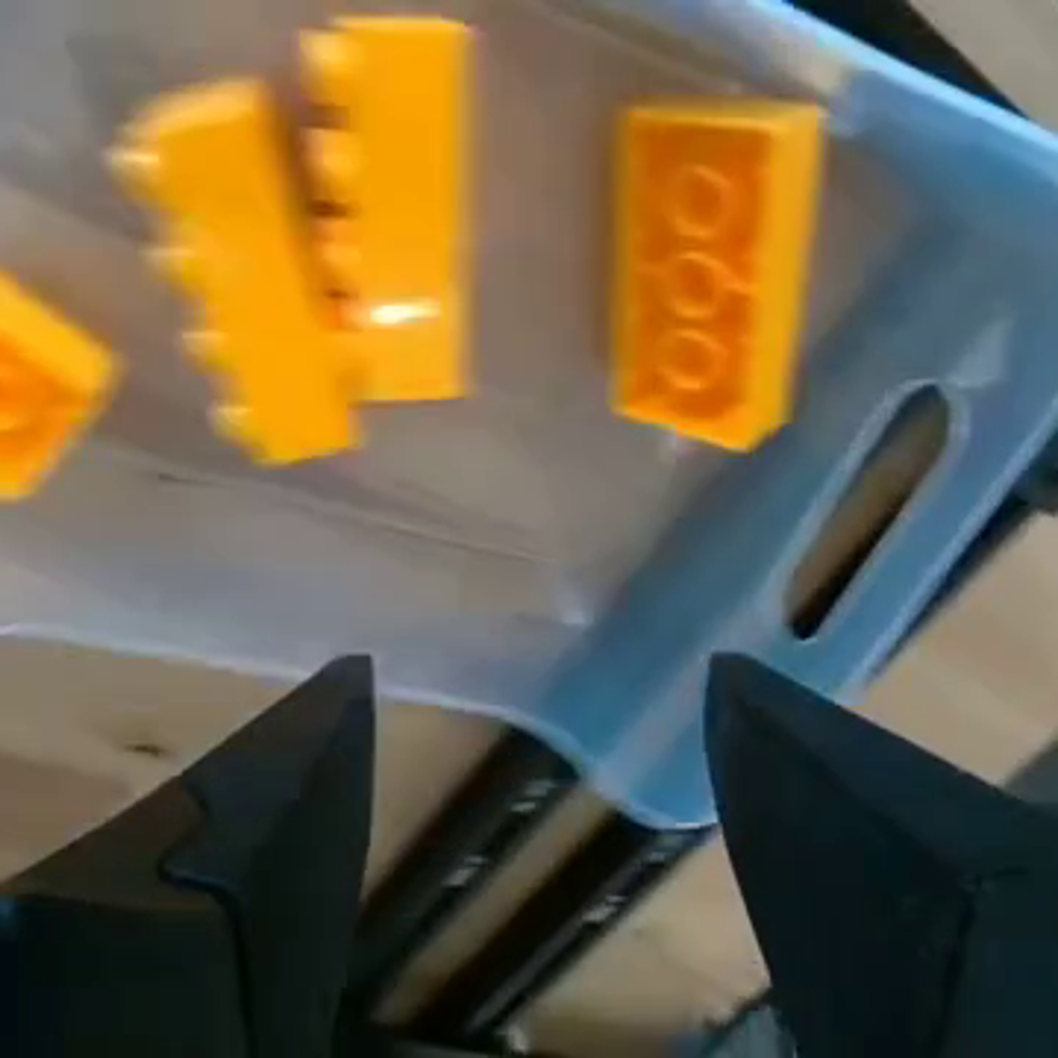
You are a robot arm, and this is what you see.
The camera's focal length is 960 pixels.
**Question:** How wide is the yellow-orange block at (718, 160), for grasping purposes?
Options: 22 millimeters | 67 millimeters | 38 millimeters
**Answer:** 38 millimeters

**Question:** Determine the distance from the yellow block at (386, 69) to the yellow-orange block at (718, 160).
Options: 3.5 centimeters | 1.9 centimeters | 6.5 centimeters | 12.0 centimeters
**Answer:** 6.5 centimeters

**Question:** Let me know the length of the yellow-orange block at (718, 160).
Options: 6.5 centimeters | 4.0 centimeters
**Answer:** 6.5 centimeters

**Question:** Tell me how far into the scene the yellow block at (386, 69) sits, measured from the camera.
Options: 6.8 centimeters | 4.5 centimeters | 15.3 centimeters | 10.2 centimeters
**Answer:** 15.3 centimeters

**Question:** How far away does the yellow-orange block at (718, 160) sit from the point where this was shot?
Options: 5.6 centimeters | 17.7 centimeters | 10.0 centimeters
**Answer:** 17.7 centimeters

